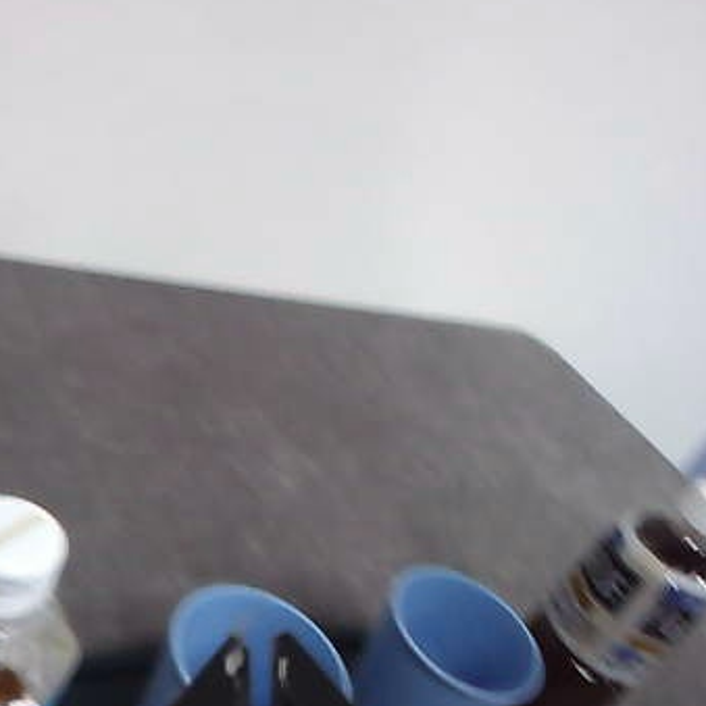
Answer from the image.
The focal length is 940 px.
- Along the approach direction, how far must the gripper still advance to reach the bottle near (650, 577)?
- ~12.8 inches.
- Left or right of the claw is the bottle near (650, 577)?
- Right.
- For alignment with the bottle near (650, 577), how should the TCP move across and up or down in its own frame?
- Right 7.8 inches and down 6.5 inches.
